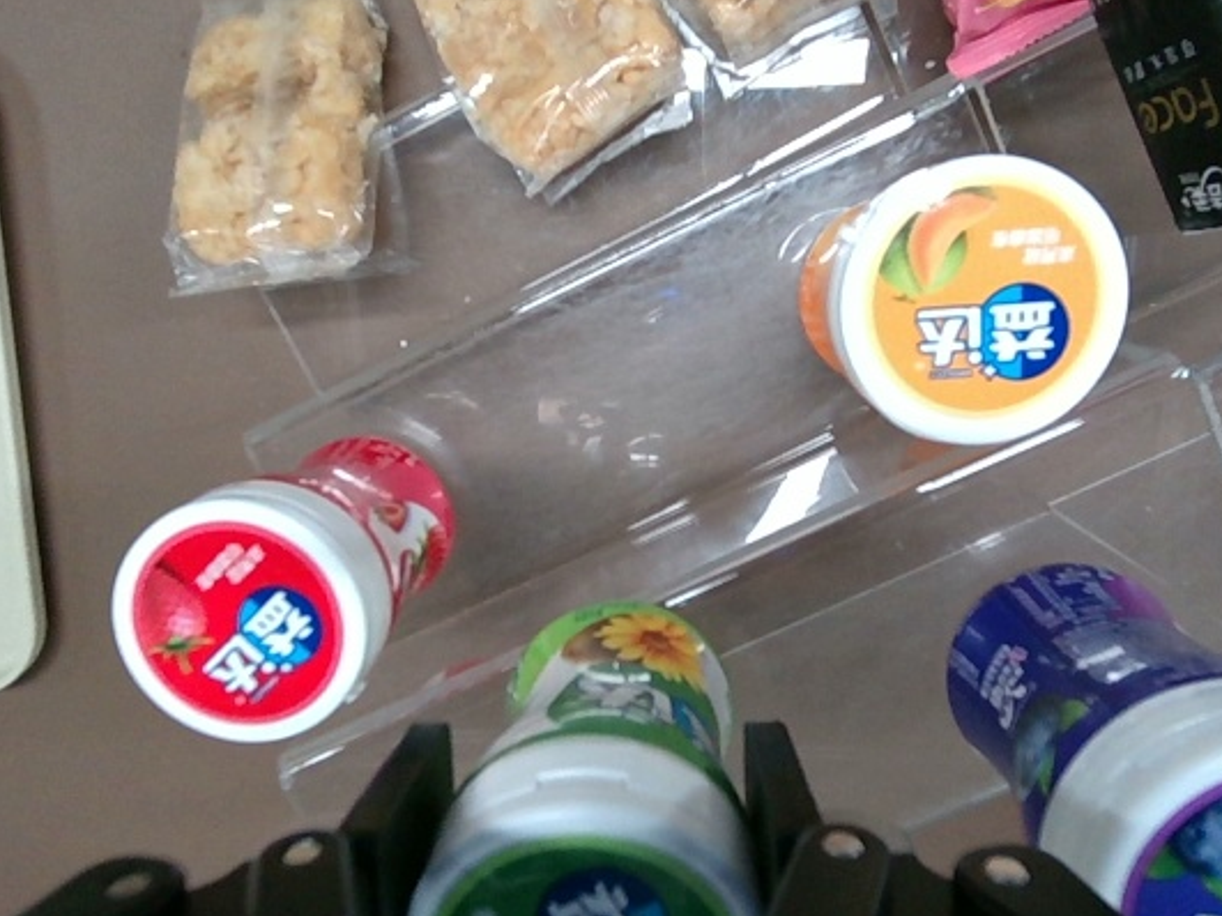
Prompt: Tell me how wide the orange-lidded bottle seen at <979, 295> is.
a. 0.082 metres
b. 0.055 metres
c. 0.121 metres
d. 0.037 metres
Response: b.

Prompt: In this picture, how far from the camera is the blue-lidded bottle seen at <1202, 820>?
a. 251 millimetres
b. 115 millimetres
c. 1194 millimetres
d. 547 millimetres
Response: b.

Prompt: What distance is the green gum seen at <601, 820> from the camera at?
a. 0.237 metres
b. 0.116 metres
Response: b.

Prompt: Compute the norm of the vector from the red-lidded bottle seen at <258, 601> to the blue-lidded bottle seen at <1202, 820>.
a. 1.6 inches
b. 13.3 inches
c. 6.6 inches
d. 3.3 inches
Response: c.

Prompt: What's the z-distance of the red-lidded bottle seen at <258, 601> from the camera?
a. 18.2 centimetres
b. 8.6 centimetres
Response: a.

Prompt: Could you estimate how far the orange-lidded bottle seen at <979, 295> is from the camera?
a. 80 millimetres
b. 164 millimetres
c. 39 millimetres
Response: b.

